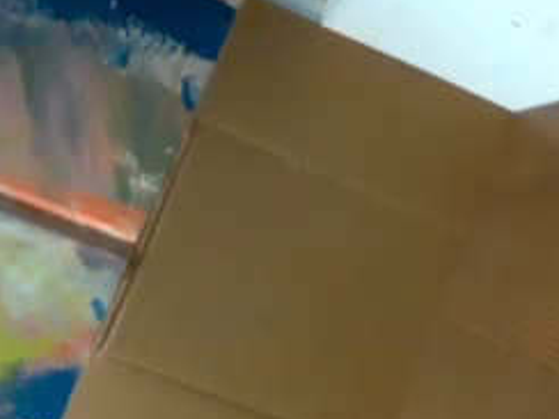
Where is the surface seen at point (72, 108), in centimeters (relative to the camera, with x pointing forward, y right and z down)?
(115.4, -31.1, -15.3)

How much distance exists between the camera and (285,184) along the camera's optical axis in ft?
3.857

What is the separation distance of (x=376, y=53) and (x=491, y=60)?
228 millimetres

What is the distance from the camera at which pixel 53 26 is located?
1.146m

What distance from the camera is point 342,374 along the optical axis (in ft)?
3.925

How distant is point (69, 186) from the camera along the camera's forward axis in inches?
45.62

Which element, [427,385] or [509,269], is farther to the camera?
[427,385]

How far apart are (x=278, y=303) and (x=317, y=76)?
0.364m

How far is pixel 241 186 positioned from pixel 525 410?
54.9 centimetres

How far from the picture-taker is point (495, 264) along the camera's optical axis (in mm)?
1061

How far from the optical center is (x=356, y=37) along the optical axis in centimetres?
116.4

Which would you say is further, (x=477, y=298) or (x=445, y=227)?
(x=445, y=227)

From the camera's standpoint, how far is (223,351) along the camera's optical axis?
1.176m

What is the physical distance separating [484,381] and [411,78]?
1.637 feet

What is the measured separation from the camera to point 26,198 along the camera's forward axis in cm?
115.4

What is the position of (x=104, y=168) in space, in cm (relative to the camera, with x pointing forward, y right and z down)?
(116.2, -26.5, -6.3)

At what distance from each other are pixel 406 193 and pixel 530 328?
1.203 ft

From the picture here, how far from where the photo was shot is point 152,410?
3.838 ft

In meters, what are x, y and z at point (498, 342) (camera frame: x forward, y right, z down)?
(0.959, 0.288, 0.174)

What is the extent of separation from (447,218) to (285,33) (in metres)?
0.398

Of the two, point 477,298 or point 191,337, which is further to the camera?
point 191,337
